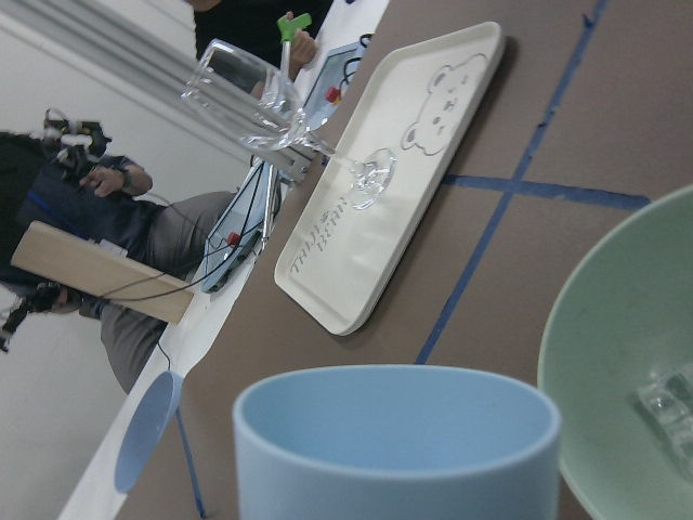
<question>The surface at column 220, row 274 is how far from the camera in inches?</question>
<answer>42.6</answer>
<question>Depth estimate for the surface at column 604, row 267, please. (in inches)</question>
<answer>8.4</answer>
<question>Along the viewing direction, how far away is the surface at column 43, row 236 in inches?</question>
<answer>44.1</answer>
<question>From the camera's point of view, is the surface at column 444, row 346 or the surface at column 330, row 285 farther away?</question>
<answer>surface at column 330, row 285</answer>
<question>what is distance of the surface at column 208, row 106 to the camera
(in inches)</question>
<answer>17.2</answer>
